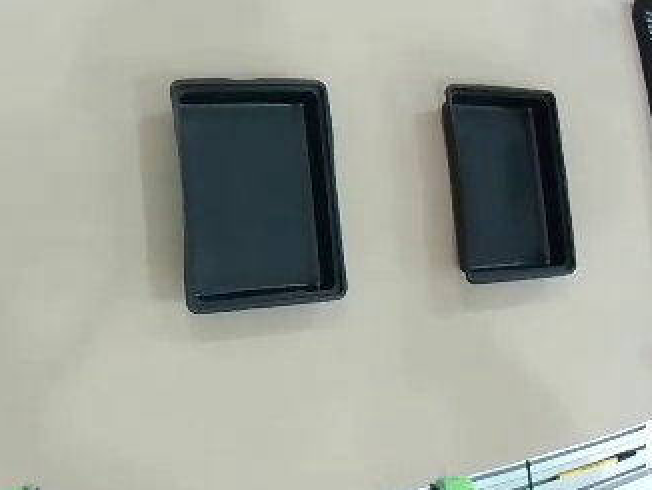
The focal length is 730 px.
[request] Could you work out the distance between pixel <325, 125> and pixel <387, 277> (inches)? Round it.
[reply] 6 in
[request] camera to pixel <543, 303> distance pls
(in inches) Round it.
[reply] 29 in
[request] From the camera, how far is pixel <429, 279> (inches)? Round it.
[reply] 27 in
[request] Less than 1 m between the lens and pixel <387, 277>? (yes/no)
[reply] yes
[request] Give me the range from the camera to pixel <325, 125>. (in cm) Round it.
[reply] 62 cm
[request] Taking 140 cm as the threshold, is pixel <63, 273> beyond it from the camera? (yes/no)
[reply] no
